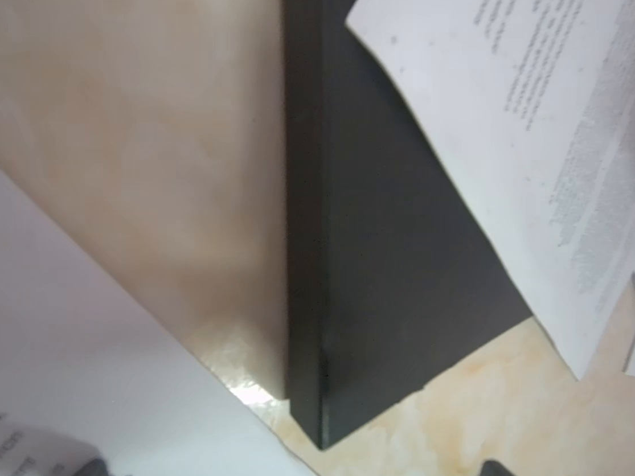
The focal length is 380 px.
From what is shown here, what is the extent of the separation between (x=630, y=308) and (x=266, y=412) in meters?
0.324

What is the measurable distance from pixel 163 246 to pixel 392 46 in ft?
0.265

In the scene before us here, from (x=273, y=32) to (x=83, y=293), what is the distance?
0.242ft

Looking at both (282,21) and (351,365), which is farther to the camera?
(351,365)

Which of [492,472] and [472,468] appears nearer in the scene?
[492,472]

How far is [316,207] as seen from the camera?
0.107 meters

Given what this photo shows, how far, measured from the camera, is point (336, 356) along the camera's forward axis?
0.387ft

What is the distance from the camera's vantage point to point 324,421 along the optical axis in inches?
4.70

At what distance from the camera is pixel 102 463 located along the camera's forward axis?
0.087 meters

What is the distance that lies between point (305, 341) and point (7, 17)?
0.097 m

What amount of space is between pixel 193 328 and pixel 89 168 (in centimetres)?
4.4

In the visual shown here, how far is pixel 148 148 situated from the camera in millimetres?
85

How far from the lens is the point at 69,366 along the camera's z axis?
0.081m

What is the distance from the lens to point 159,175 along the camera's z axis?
0.087m

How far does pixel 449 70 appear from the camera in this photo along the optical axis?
12.9cm

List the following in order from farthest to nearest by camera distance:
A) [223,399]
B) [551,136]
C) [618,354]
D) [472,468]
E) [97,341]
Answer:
1. [618,354]
2. [472,468]
3. [551,136]
4. [223,399]
5. [97,341]

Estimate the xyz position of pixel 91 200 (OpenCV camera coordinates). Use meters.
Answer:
(-0.049, -0.007, 0.079)

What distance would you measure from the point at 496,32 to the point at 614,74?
0.346ft

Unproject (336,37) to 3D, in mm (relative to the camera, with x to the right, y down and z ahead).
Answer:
(4, -48, 102)

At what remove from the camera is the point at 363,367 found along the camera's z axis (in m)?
0.127

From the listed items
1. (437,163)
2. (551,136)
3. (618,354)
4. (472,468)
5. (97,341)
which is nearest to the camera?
(97,341)

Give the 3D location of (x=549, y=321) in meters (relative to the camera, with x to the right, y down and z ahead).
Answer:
(0.128, 0.044, 0.221)

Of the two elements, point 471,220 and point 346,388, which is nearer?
point 346,388
